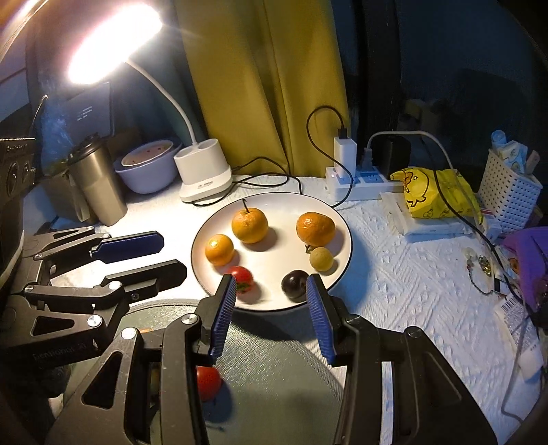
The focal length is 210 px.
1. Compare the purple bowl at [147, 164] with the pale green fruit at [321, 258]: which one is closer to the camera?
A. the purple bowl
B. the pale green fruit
B. the pale green fruit
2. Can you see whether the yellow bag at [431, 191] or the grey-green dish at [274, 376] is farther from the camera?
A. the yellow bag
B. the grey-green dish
A. the yellow bag
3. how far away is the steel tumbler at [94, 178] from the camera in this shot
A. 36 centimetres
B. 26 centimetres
B. 26 centimetres
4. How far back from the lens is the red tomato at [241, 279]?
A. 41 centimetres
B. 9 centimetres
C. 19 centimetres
C. 19 centimetres
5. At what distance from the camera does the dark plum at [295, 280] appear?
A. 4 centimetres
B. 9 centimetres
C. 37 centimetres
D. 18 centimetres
D. 18 centimetres
